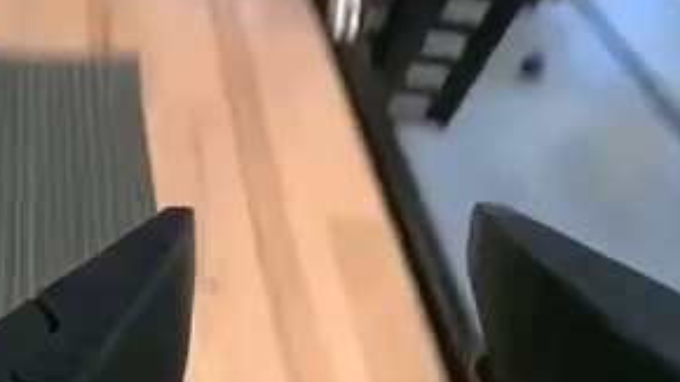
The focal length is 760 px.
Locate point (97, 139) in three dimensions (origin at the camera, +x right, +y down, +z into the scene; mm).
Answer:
(-148, -31, 447)

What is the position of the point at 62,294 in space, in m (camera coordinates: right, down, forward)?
(-0.028, 0.010, 0.075)

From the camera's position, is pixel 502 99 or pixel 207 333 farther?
pixel 502 99

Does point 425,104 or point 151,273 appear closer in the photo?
point 151,273

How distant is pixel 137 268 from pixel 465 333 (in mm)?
384

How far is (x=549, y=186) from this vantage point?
2.06 m

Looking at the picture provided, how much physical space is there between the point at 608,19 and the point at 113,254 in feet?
10.02

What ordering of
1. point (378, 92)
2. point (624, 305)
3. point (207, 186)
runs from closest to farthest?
1. point (624, 305)
2. point (207, 186)
3. point (378, 92)

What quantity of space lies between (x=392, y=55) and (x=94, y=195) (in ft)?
1.43

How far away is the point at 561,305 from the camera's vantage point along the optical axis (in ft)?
0.27

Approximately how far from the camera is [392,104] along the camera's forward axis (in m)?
0.84

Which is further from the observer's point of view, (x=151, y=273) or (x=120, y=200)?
(x=120, y=200)

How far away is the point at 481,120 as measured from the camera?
7.092 ft

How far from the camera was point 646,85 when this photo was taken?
2.63 m

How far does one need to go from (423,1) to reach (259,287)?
41.7 centimetres

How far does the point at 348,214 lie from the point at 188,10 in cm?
21.4

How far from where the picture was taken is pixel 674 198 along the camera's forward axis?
2227 mm

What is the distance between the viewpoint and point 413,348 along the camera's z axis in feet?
1.43

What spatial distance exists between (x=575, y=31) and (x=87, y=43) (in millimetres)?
2490

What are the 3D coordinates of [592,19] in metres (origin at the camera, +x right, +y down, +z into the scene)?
(0.909, -0.630, 2.850)

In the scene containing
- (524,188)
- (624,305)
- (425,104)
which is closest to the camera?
(624,305)

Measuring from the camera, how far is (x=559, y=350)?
0.08m

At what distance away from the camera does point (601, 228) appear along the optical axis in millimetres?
2021
